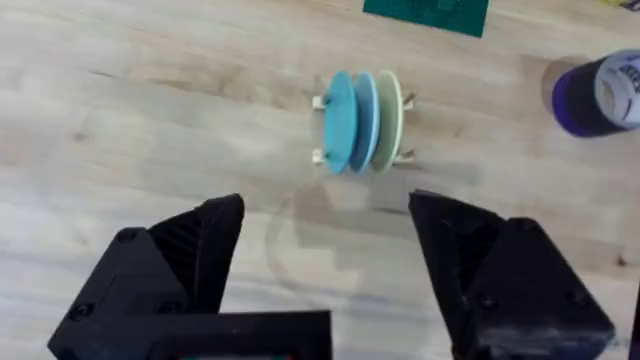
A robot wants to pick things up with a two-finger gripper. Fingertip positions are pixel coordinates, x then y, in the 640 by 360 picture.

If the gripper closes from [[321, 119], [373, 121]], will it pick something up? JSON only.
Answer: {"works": true}

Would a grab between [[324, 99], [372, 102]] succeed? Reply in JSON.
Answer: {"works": true}

